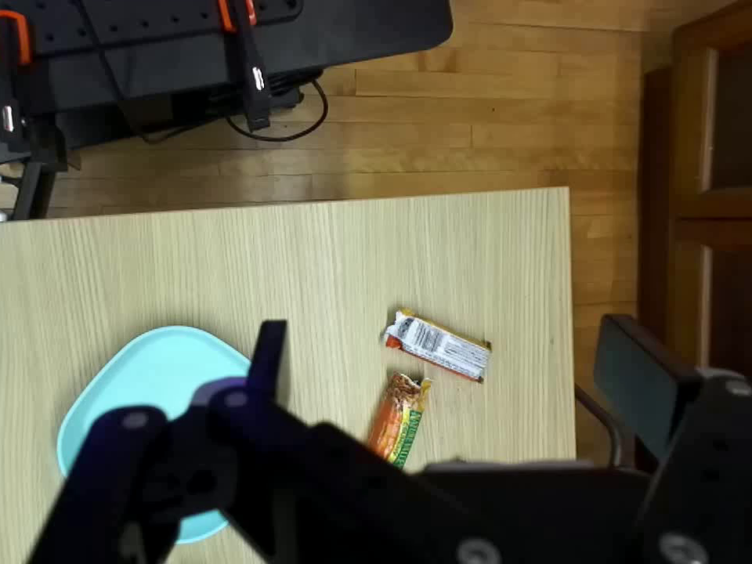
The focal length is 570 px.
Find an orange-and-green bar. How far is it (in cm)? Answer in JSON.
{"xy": [395, 424], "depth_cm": 58.9}
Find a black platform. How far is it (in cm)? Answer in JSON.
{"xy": [142, 47], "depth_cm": 49.7}
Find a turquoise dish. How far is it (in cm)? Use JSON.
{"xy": [142, 384], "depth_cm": 54.3}
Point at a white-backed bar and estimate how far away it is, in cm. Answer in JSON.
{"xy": [440, 346], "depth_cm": 59.4}
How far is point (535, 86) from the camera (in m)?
1.410
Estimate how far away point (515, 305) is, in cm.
64.1
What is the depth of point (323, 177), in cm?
129.7
